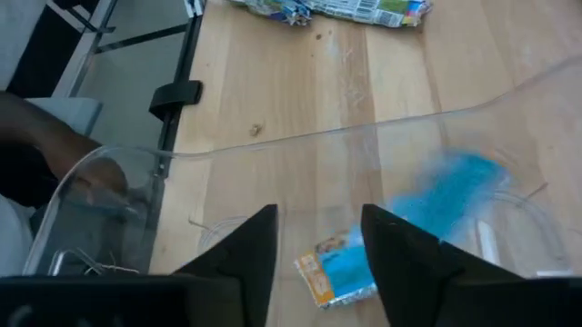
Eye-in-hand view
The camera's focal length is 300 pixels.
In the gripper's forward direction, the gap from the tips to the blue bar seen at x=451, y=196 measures 0.08 m.
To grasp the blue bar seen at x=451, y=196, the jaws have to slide right.
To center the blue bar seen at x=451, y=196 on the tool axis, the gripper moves 0.09 m right and 0.03 m down.
